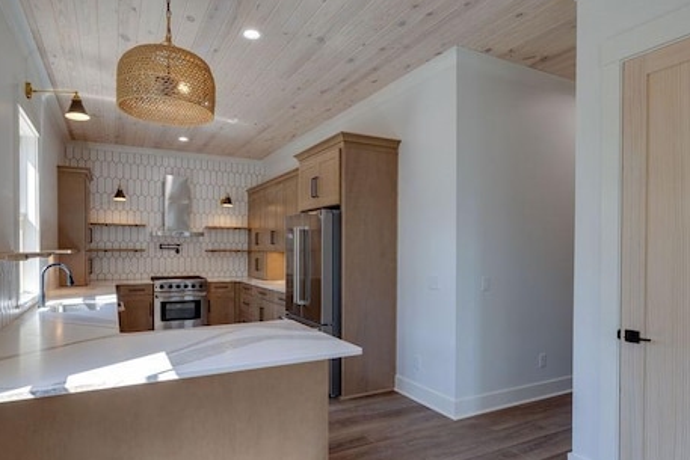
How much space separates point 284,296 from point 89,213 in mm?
3089

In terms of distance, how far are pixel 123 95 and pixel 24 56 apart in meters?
1.74

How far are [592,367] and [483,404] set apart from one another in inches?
49.6

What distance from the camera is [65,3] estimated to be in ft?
8.69

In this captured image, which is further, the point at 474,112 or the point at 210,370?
the point at 474,112

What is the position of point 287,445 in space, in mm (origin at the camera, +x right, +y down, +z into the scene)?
(-303, 1138, 2097)

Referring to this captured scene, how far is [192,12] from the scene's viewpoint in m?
2.78

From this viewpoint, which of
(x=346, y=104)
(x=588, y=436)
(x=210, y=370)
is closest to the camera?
(x=210, y=370)

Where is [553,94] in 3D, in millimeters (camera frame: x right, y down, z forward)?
(1882, -1215, 3958)

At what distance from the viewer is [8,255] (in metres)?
1.71

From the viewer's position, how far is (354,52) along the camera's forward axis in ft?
11.3

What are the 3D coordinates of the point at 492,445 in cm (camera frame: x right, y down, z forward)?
(103, 151, 283)

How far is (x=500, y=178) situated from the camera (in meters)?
3.64

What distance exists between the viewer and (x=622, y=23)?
7.87ft

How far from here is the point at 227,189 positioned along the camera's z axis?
22.8 ft

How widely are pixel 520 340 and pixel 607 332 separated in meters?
1.39

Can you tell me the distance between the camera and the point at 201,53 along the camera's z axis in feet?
11.0

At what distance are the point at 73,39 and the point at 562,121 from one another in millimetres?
4124

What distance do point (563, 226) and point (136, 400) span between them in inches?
149

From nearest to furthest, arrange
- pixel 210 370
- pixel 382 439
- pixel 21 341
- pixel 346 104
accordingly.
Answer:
1. pixel 210 370
2. pixel 21 341
3. pixel 382 439
4. pixel 346 104

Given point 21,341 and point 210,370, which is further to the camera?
point 21,341

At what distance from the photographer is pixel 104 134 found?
555 cm

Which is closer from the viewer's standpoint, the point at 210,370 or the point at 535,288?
the point at 210,370
